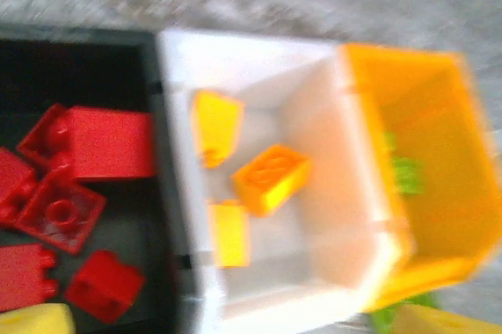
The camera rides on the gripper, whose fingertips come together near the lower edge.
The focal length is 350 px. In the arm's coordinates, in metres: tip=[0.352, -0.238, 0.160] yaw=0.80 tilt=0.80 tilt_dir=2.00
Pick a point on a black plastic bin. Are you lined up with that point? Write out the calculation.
Black plastic bin: at (3, 73)
Spot straight below the gripper: (167, 312)
Offset right in the picture: about -0.092 m
Offset up in the picture: about 0.117 m
Picture right, in the arm's axes = (cos(yaw), sin(yaw)) = (cos(0.80), sin(0.80)) = (0.697, 0.717)
Picture up, in the arm's axes = (-sin(yaw), cos(yaw)) = (-0.717, 0.697)
Move = offset right * picture right + offset up * picture up = -0.092 * (0.697, 0.717) + 0.117 * (-0.717, 0.697) = (-0.148, 0.016) m
Target = tip + move = (0.352, -0.238) + (-0.148, 0.016) = (0.204, -0.222) m
Distance to move = sqrt((-0.148)^2 + 0.016^2) = 0.149 m
Lined up (within 0.02 m)? 0.149 >= 0.02, so no
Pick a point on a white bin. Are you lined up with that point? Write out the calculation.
White bin: at (324, 251)
Spot straight below the gripper: (167, 312)
Offset right in the picture: about 0.119 m
Offset up in the picture: about 0.039 m
Picture right, in the arm's axes = (cos(yaw), sin(yaw)) = (cos(0.80), sin(0.80)) = (0.697, 0.717)
Picture up, in the arm's axes = (-sin(yaw), cos(yaw)) = (-0.717, 0.697)
Move = offset right * picture right + offset up * picture up = 0.119 * (0.697, 0.717) + 0.039 * (-0.717, 0.697) = (0.055, 0.113) m
Target = tip + move = (0.352, -0.238) + (0.055, 0.113) = (0.407, -0.125) m
Distance to move = sqrt(0.055^2 + 0.113^2) = 0.126 m
Lined up (within 0.02 m)? 0.126 >= 0.02, so no
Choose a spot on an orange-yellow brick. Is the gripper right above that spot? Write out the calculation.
Orange-yellow brick: at (266, 181)
Spot straight below the gripper: (167, 312)
Offset right in the picture: about 0.068 m
Offset up in the picture: about 0.083 m
Picture right, in the arm's axes = (cos(yaw), sin(yaw)) = (cos(0.80), sin(0.80)) = (0.697, 0.717)
Picture up, in the arm's axes = (-sin(yaw), cos(yaw)) = (-0.717, 0.697)
Move = offset right * picture right + offset up * picture up = 0.068 * (0.697, 0.717) + 0.083 * (-0.717, 0.697) = (-0.012, 0.107) m
Target = tip + move = (0.352, -0.238) + (-0.012, 0.107) = (0.340, -0.131) m
Distance to move = sqrt((-0.012)^2 + 0.107^2) = 0.108 m
Lined up (within 0.02 m)? 0.108 >= 0.02, so no
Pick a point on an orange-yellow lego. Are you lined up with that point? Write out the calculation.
Orange-yellow lego: at (215, 112)
Spot straight below the gripper: (167, 312)
Offset right in the picture: about 0.029 m
Offset up in the picture: about 0.126 m
Picture right, in the arm's axes = (cos(yaw), sin(yaw)) = (cos(0.80), sin(0.80)) = (0.697, 0.717)
Picture up, in the arm's axes = (-sin(yaw), cos(yaw)) = (-0.717, 0.697)
Move = offset right * picture right + offset up * picture up = 0.029 * (0.697, 0.717) + 0.126 * (-0.717, 0.697) = (-0.070, 0.109) m
Target = tip + move = (0.352, -0.238) + (-0.070, 0.109) = (0.282, -0.129) m
Distance to move = sqrt((-0.070)^2 + 0.109^2) = 0.130 m
Lined up (within 0.02 m)? 0.130 >= 0.02, so no
